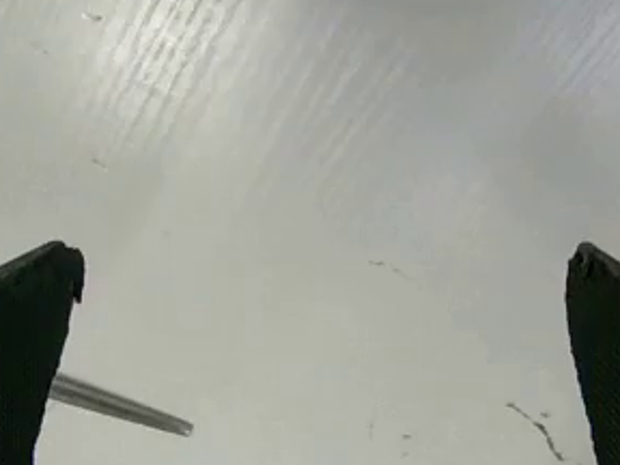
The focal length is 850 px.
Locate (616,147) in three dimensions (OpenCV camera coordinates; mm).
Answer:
(101, -28, 273)

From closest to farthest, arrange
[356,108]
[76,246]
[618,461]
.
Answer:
[618,461]
[356,108]
[76,246]

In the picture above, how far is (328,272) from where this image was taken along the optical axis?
30.5 cm

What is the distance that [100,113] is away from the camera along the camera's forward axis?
0.274 m

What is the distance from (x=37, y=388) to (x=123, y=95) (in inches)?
5.84

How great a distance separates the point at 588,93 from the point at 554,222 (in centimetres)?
4.9

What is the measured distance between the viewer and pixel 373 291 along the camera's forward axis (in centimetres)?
30.9

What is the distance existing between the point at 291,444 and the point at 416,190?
127mm

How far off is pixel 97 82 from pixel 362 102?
0.084 meters

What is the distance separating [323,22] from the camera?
0.832ft

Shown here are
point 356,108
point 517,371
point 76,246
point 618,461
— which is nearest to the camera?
point 618,461

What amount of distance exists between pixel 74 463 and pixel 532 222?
21.2 centimetres

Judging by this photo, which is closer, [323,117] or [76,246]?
[323,117]

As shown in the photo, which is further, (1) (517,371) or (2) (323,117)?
(1) (517,371)

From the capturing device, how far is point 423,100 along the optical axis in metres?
0.267

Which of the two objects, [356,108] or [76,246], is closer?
[356,108]

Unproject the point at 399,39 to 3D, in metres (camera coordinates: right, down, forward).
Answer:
(0.028, -0.059, 0.256)

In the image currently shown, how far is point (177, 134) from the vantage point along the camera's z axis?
0.910 ft

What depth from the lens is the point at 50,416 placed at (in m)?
0.347

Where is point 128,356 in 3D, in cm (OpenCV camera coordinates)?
(-6.9, 4.6, 32.9)

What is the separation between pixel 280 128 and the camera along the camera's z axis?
275mm

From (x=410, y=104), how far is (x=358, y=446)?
0.153 metres

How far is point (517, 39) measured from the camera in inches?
10.02
